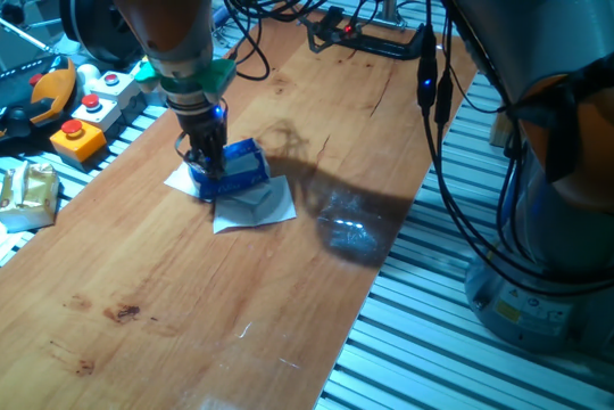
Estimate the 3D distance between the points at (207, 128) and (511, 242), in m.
0.509
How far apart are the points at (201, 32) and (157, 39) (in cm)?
6.4
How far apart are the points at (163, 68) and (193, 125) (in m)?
0.121
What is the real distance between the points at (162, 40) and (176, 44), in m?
0.021
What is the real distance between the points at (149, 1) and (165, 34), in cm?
5.3
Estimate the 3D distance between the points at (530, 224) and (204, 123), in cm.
52.6
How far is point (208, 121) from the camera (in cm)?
87.2
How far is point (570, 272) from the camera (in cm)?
65.6
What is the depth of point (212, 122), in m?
0.878
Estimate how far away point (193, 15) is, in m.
0.720
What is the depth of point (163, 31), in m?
0.715
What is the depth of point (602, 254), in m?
0.648
